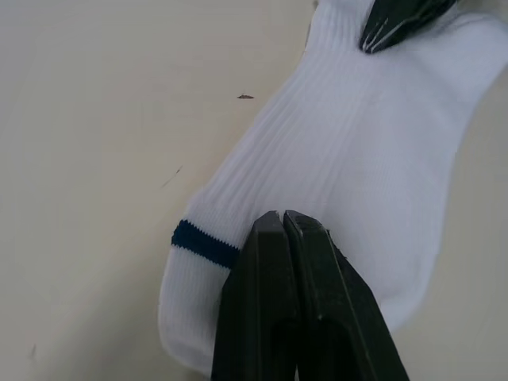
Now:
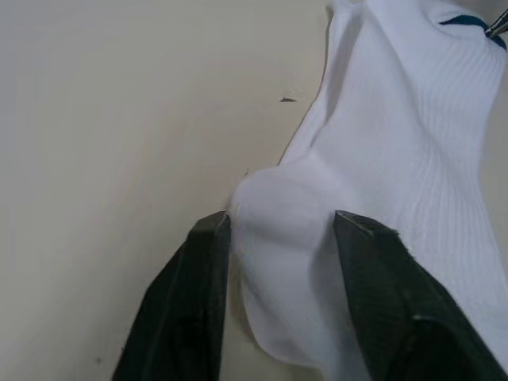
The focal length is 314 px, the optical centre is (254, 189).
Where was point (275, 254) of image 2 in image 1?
[173, 245]
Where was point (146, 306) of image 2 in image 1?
on the gripper
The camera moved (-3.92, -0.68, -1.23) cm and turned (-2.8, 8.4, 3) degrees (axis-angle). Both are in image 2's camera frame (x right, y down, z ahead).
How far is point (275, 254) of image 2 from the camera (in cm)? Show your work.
In image 1: (173, 245)
Lens distortion: small
With the camera's turn undone = (173, 245) rotated by (2.8, -8.4, -3) degrees = (125, 237)
Shift in x = 125 − 275 = -150 px
Pixels from centre = 125 − 254 = -129 px
Depth = (focal length × move right − pixels from centre × move ahead) ÷ shift = (314 × (-3.92) − (-129) × (-1.23)) ÷ (-150) = (-1230.88 − 158.67) ÷ (-150) = -1389.55 ÷ (-150) = 9.3 cm
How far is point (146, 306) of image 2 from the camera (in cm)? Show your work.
In image 1: it moves with the camera, so can't triangulate
Estimated depth ≈ 6.2 cm
